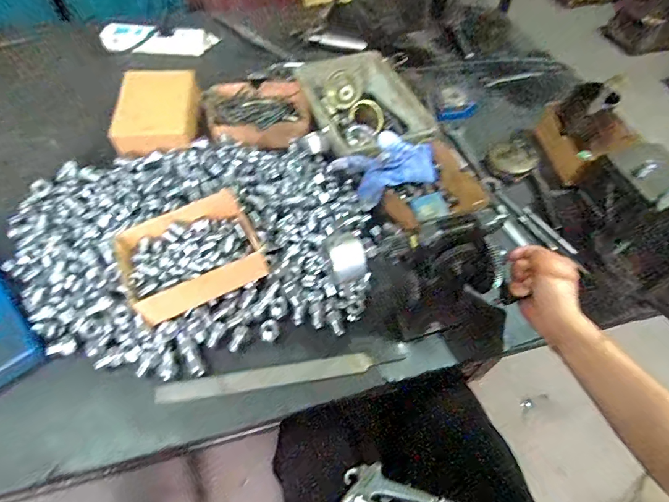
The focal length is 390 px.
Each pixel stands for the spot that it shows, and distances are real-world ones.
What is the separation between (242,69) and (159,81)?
0.240m

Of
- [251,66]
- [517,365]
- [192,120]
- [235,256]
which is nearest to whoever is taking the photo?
[235,256]

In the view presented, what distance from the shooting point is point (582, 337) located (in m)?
0.425

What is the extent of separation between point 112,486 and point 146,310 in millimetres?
590

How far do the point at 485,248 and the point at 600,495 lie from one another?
3.069ft

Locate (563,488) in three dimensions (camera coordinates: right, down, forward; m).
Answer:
(0.599, 0.621, 0.973)

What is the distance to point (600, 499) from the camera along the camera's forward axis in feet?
3.047

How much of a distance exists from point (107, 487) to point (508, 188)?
0.986m

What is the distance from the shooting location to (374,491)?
51.4 cm

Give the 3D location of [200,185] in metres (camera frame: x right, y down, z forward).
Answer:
(-0.206, -0.099, 0.612)

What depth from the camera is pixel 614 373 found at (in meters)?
0.406

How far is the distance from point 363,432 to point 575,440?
0.767 m

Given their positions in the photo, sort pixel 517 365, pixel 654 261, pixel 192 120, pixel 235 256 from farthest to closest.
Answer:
pixel 517 365 → pixel 192 120 → pixel 654 261 → pixel 235 256

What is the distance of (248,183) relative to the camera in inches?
24.67

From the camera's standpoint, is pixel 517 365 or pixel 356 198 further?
pixel 517 365

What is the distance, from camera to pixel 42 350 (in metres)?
0.460

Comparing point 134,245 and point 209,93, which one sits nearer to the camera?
point 134,245

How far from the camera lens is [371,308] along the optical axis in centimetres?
52.2

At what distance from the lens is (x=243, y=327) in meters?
0.484

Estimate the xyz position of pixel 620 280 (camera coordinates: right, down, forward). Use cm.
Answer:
(42.8, 4.6, 58.4)

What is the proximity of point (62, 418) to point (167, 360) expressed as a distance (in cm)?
13.9

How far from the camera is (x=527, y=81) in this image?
34.88 inches
